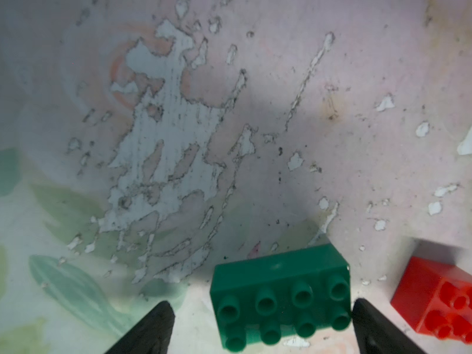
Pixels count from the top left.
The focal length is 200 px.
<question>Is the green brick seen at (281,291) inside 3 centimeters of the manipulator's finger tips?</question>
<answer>Yes</answer>
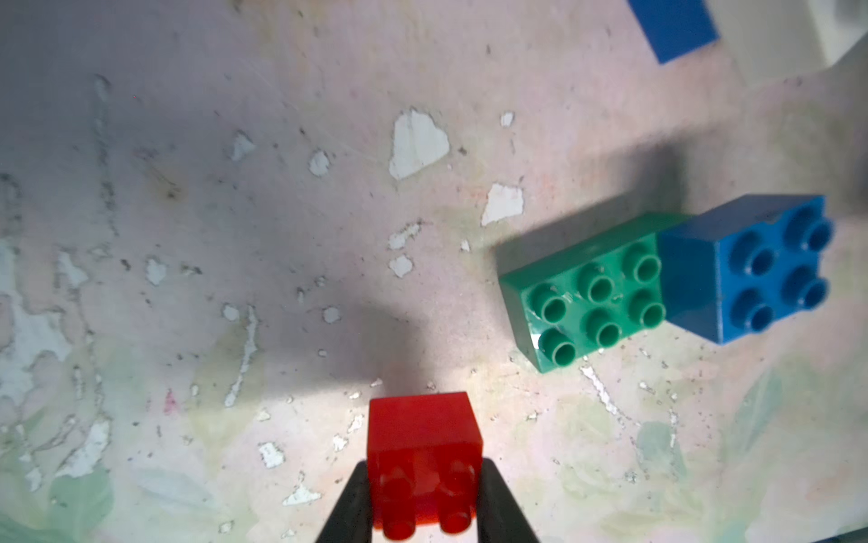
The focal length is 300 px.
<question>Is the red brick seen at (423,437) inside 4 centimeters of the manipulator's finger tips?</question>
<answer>Yes</answer>
